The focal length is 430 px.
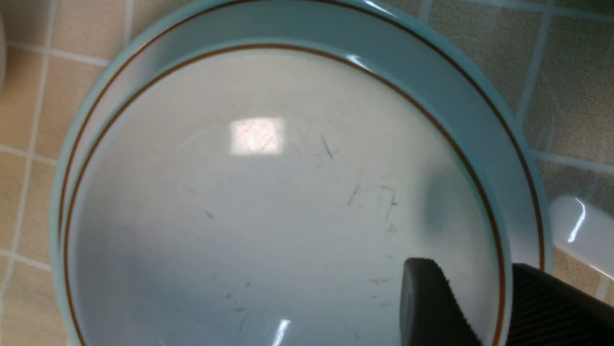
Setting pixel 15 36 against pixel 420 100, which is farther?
pixel 15 36

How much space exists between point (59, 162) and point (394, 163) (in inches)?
5.37

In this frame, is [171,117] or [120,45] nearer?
[171,117]

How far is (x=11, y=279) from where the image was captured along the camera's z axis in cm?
19.1

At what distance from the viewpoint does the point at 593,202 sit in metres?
0.140

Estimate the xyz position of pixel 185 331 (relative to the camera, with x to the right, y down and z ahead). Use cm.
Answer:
(-4.2, 5.2, 14.7)

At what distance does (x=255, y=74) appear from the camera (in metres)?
0.123

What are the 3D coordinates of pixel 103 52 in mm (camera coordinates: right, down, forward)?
(-83, -51, 177)

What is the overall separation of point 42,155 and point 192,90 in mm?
101

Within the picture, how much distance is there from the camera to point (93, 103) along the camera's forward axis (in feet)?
0.531

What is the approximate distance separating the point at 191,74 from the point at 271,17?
0.124 ft

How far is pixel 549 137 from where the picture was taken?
142 mm

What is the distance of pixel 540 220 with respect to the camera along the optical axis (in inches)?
5.47

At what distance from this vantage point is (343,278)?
0.141 metres

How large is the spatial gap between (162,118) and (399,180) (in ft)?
0.243

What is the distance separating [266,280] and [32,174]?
0.118m

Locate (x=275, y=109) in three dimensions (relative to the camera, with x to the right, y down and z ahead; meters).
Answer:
(-0.010, -0.021, 0.131)

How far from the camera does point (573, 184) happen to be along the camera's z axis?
141mm

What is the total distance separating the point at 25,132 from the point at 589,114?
0.217 m

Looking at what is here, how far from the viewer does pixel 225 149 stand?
5.44 inches

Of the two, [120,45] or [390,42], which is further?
[120,45]
